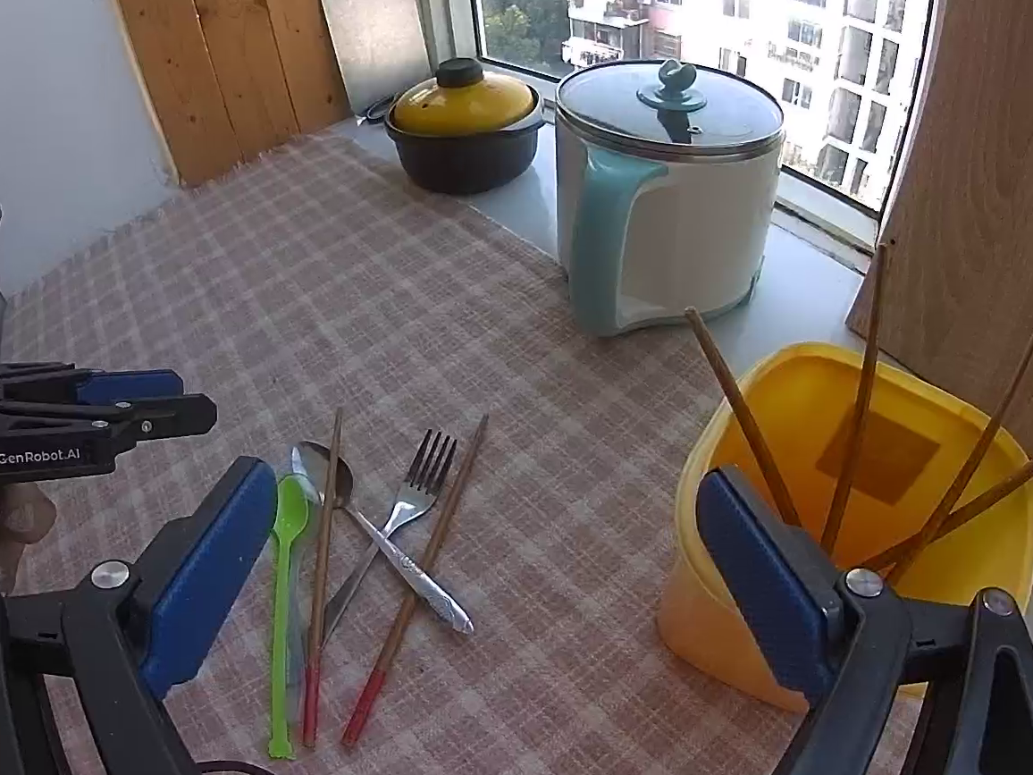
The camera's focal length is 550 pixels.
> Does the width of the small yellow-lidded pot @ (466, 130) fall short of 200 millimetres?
yes
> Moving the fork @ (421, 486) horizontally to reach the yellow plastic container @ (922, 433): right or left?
right
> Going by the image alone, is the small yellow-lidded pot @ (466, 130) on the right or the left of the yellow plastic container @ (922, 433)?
left
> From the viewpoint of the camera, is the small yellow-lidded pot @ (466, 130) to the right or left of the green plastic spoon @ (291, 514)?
right
